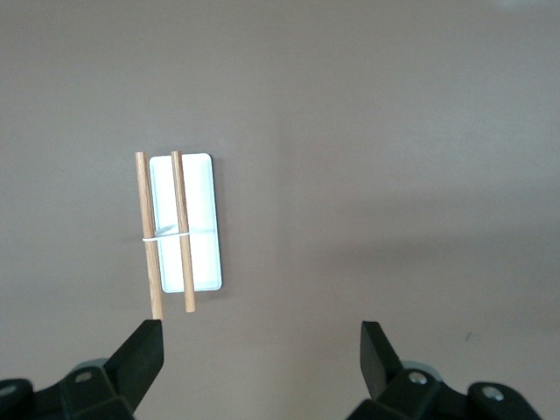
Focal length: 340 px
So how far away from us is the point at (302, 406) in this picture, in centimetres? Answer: 62.5
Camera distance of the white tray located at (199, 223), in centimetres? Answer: 58.3
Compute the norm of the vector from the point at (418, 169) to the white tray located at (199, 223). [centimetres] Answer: 39.1
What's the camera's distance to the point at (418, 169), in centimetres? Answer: 58.9
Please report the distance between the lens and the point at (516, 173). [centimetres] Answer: 59.1
